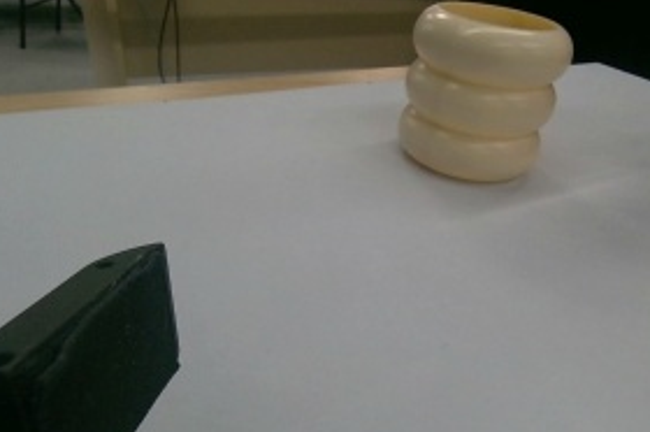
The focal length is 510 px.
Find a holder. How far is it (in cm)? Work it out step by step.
Pixel: (484, 91)
Edges: (407, 80), (554, 105)
Size in the image = √((554 − 407)² + (105 − 80)²) = 149 px
Actual size ≈ 9.7 cm
Distance = focal length × actual size / size in the image = 510 × 9.7 / 149 = 33.2 cm
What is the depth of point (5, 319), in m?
0.20
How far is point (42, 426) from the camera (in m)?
0.06
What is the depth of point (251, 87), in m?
0.51
